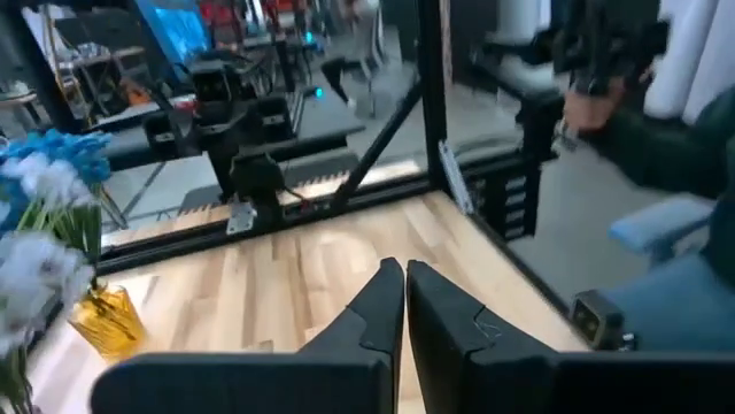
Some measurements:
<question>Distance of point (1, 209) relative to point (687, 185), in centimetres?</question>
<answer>89.8 centimetres</answer>
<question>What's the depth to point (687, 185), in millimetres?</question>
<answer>648 millimetres</answer>
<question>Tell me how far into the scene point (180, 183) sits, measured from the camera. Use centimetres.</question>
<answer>327.8 centimetres</answer>
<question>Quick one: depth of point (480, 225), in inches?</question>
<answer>25.8 inches</answer>
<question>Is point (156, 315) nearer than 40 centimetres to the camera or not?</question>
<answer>No</answer>
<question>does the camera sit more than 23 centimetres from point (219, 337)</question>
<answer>Yes</answer>
